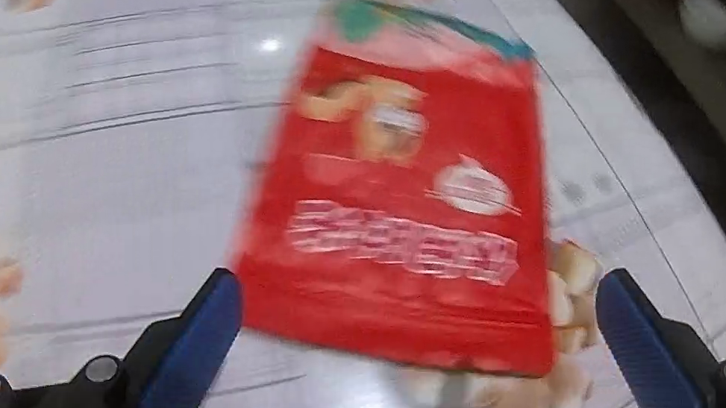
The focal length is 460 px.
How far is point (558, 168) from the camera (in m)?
0.265
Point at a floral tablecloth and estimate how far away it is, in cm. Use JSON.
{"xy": [64, 129], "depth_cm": 19.3}
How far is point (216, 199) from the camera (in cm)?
19.8
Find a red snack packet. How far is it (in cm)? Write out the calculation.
Location: (407, 204)
Endpoints: (266, 157), (547, 214)
Apparent size = √((547 - 266)² + (214 - 157)²) = 287 px
Actual size ≈ 14.4 cm
Depth = focal length × actual size / apparent size = 460 × 14.4 / 287 = 23.1 cm
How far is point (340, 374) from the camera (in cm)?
16.6
